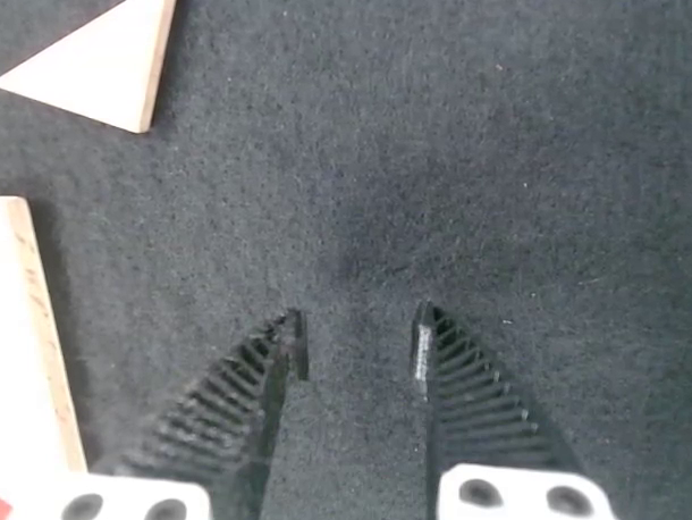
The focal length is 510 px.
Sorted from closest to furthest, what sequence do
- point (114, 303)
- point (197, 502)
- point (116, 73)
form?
point (197, 502), point (116, 73), point (114, 303)

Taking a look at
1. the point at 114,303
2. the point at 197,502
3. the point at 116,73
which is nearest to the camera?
the point at 197,502

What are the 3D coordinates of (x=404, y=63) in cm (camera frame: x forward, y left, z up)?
(11.7, -1.3, 4.5)

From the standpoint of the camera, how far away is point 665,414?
0.136 meters

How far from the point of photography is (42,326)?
0.134 m

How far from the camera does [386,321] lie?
133 mm

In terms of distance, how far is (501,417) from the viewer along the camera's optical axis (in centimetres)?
9.1

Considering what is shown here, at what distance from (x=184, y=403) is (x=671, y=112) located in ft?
0.394

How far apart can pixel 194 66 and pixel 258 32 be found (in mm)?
17

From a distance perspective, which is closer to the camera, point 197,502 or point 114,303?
point 197,502

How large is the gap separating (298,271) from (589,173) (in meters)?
0.073

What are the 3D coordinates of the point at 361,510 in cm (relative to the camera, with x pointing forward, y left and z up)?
(14.9, -0.4, -7.2)

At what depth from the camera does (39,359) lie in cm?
13.4

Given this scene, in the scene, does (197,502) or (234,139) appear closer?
(197,502)

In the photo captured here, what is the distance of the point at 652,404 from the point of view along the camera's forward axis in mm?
135

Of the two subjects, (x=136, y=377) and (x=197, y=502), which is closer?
(x=197, y=502)

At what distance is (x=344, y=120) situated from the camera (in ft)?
0.396

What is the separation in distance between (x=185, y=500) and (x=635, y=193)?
0.373ft

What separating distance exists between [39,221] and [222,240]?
48 millimetres

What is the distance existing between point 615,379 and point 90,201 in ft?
0.463

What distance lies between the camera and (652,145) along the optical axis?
11.8cm

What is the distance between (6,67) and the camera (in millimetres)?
122

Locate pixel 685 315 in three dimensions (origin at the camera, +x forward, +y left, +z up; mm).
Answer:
(129, -84, -14)
